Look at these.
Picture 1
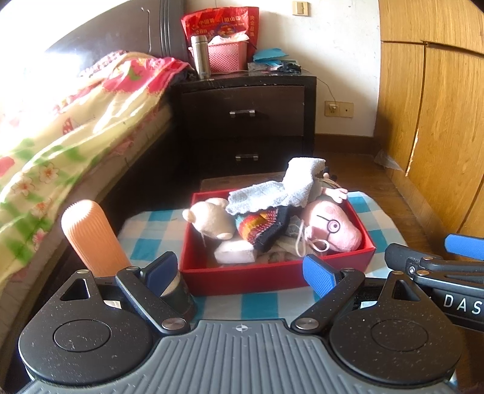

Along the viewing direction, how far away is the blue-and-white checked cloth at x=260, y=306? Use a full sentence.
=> The estimated depth of the blue-and-white checked cloth at x=260, y=306 from the camera is 31 centimetres.
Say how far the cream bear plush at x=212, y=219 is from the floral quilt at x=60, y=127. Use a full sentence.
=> A straight line from the cream bear plush at x=212, y=219 to the floral quilt at x=60, y=127 would be 60 centimetres long.
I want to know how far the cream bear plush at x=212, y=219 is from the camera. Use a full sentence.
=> Relative to the camera, the cream bear plush at x=212, y=219 sits at a depth of 35 centimetres.
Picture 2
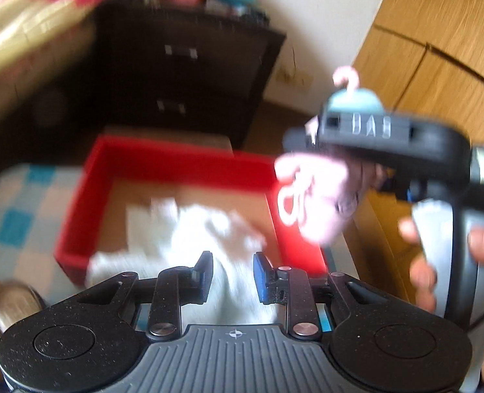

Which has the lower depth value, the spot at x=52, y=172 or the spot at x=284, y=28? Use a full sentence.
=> From the camera's viewpoint, the closer of the spot at x=52, y=172 and the spot at x=284, y=28 is the spot at x=52, y=172.
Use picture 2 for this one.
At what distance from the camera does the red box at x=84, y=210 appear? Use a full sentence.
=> The red box at x=84, y=210 appears at a camera distance of 23 centimetres.
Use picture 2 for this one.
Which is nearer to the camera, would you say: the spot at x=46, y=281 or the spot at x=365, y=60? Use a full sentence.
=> Between the spot at x=46, y=281 and the spot at x=365, y=60, the one that comes first in depth is the spot at x=46, y=281.
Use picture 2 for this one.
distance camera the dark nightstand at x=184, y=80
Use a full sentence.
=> The dark nightstand at x=184, y=80 sits 65 centimetres from the camera.
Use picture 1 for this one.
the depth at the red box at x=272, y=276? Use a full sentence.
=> The distance from the camera to the red box at x=272, y=276 comes out to 31 centimetres.
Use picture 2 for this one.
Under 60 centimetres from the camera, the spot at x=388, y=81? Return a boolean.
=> False
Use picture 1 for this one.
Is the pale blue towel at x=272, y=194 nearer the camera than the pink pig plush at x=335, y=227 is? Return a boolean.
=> False
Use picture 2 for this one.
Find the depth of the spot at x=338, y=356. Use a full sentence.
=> The spot at x=338, y=356 is at a depth of 5 centimetres.
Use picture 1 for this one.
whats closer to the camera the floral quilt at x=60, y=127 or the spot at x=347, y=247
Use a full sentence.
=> Comparing the floral quilt at x=60, y=127 and the spot at x=347, y=247, the smaller distance from the camera belongs to the spot at x=347, y=247.
